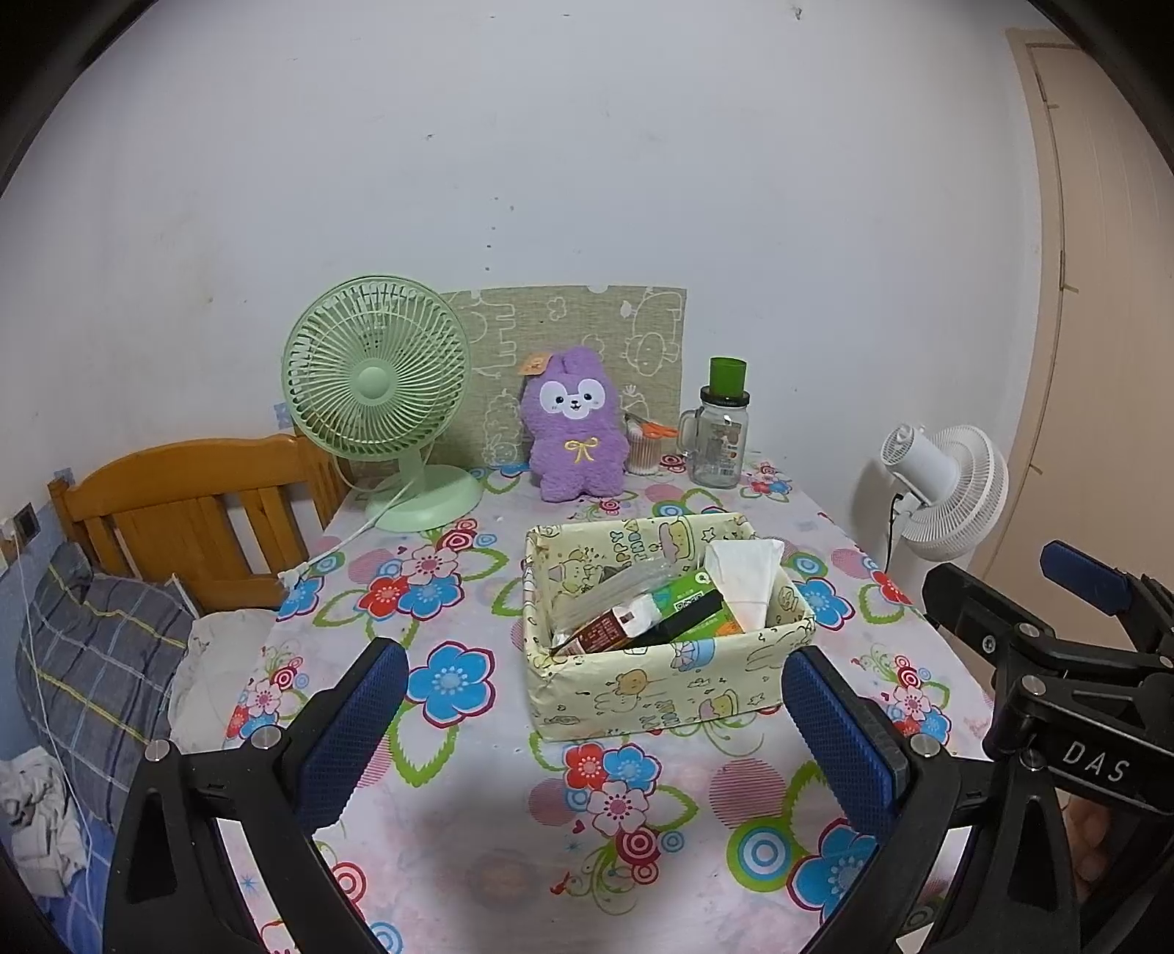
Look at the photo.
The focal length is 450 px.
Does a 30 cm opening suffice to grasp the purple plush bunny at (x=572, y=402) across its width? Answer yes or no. Yes.
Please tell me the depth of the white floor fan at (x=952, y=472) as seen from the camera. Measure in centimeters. 65.4 cm.
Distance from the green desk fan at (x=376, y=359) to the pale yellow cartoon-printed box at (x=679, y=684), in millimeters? 407 mm.
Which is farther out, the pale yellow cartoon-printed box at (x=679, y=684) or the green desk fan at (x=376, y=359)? The green desk fan.
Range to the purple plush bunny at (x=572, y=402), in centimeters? 60.7 cm.
